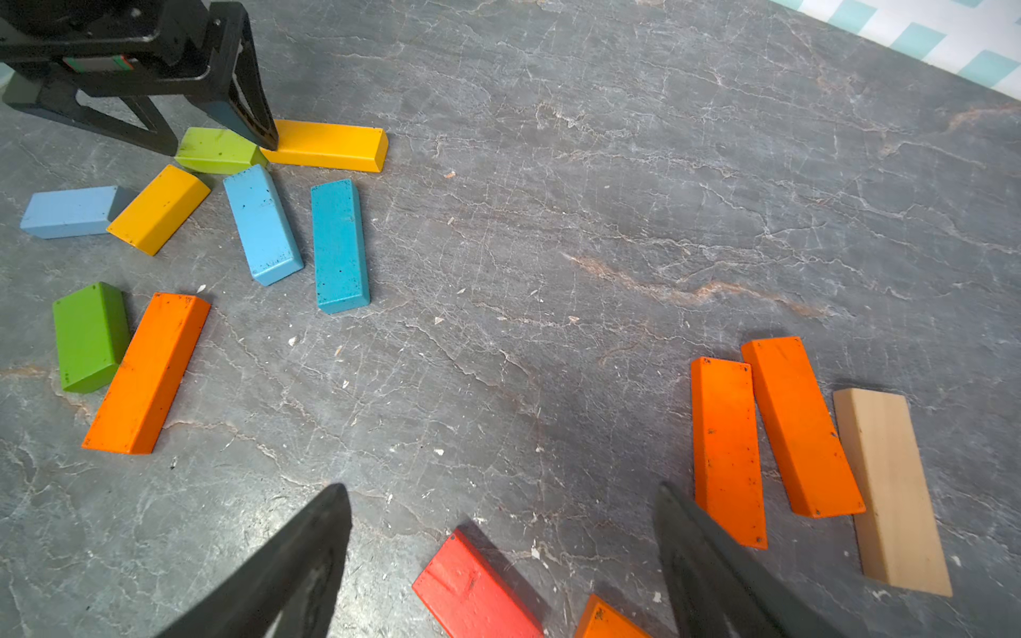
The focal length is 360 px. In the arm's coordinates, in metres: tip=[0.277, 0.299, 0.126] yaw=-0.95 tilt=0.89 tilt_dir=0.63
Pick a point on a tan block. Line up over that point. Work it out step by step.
Tan block: pixel (889, 485)
Spot straight below the gripper: (505, 498)
Gap right in the image ≈ 0.203 m
Gap up in the image ≈ 0.007 m
Image right, in the arm's axes = (cos(yaw), sin(yaw)) = (cos(-0.95), sin(-0.95)) = (0.582, -0.813)
Image up, in the arm's axes = (-sin(yaw), cos(yaw)) = (0.813, 0.582)
Move = gap right * image right + gap up * image up = 0.203 * (0.582, -0.813) + 0.007 * (0.813, 0.582) = (0.124, -0.161) m
Goal = tip + move = (0.277, 0.299) + (0.124, -0.161) = (0.401, 0.138) m
Length of the move = sqrt(0.124^2 + (-0.161)^2) = 0.203 m
Lined up before moving (within 0.02 m)? 0.203 >= 0.02, so no
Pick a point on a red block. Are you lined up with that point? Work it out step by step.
Red block: pixel (475, 590)
Spot straight below the gripper: (505, 498)
Gap right in the image ≈ -0.014 m
Gap up in the image ≈ -0.038 m
Image right, in the arm's axes = (cos(yaw), sin(yaw)) = (cos(-0.95), sin(-0.95)) = (0.582, -0.813)
Image up, in the arm's axes = (-sin(yaw), cos(yaw)) = (0.813, 0.582)
Move = gap right * image right + gap up * image up = -0.014 * (0.582, -0.813) + (-0.038) * (0.813, 0.582) = (-0.039, -0.011) m
Goal = tip + move = (0.277, 0.299) + (-0.039, -0.011) = (0.238, 0.288) m
Length of the move = sqrt((-0.039)^2 + (-0.011)^2) = 0.041 m
Lined up (within 0.02 m)? 0.041 >= 0.02, so no
